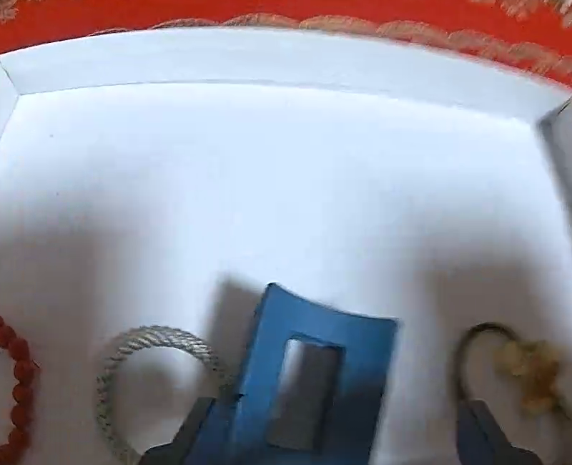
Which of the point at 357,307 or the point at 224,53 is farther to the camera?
the point at 224,53

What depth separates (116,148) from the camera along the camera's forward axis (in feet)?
0.682

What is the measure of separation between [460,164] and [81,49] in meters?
0.211

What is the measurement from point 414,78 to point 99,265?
186 millimetres

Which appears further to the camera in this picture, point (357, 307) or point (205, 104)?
point (205, 104)

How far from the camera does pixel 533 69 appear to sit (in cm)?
27.7

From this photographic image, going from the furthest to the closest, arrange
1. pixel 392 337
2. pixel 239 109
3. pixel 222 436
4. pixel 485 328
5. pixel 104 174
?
1. pixel 239 109
2. pixel 104 174
3. pixel 485 328
4. pixel 392 337
5. pixel 222 436

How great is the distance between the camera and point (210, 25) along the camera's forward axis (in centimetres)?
25.9

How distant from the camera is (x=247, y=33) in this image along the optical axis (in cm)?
20.8

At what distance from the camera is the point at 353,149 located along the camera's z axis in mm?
217

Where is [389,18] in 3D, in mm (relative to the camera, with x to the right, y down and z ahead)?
(67, -153, 279)

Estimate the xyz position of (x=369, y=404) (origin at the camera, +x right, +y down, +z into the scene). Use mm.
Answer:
(27, 56, 134)

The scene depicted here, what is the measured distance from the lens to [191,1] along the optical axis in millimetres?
270

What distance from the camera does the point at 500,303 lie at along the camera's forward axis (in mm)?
186

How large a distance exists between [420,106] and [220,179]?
0.120 meters

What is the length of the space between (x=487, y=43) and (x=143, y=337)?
29.6 cm

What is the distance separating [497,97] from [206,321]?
7.99 inches

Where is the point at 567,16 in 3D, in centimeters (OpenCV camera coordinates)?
(26.4, -22.9, 33.4)

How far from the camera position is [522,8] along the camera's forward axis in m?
0.320

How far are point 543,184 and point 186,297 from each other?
0.202 metres

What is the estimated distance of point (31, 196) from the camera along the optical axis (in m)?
0.193

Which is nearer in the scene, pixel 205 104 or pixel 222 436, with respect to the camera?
pixel 222 436

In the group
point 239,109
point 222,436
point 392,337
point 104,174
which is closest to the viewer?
point 222,436
